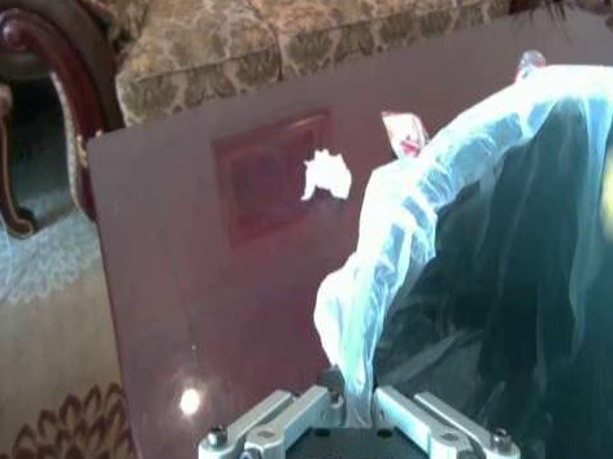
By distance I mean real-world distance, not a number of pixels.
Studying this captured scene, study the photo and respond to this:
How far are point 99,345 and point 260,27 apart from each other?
89.7cm

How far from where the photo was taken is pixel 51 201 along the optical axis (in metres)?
1.560

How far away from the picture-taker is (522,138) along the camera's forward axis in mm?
189

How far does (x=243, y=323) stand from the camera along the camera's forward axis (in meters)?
0.606

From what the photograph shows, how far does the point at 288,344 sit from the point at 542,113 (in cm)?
44.5

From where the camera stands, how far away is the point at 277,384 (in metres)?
0.546

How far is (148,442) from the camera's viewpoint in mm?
504

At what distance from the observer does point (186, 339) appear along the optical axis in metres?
0.594

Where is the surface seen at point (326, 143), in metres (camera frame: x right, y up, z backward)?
(0.042, 0.136, -0.883)

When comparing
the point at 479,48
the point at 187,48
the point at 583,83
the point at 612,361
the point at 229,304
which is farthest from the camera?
the point at 187,48

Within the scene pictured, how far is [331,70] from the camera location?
1.097 m

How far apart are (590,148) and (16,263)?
63.90 inches

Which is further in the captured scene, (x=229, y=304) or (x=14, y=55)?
(x=14, y=55)

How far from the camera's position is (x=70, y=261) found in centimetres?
140.0

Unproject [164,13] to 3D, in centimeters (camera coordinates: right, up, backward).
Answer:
(-48.4, 55.3, -146.1)

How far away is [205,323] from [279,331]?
10.8 centimetres

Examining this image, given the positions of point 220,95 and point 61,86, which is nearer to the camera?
point 61,86

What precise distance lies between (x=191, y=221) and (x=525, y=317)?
23.98 inches

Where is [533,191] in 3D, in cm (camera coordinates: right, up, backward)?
(11.7, 1.5, -21.3)

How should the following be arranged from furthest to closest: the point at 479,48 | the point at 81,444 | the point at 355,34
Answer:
the point at 355,34, the point at 479,48, the point at 81,444

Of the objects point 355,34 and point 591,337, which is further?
point 355,34

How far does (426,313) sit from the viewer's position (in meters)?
0.228

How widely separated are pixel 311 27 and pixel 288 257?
36.59 inches
